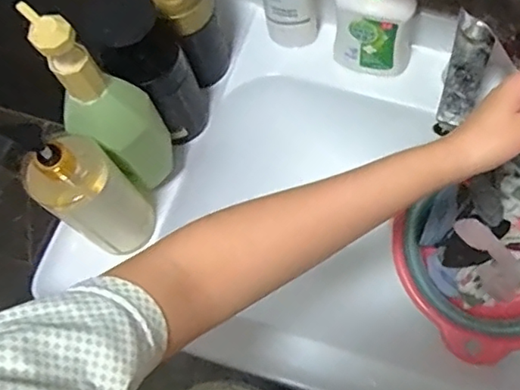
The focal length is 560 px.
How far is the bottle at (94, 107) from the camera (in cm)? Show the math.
Opposite edges: (15, 5), (173, 153)
Physical span ≈ 21.2 cm
Span in pixels = √((173 - 15)² + (153 - 5)²) = 216 px
Depth = focal length × physical span / span in pixels = 560 × 21.2 / 216 = 55.0 cm
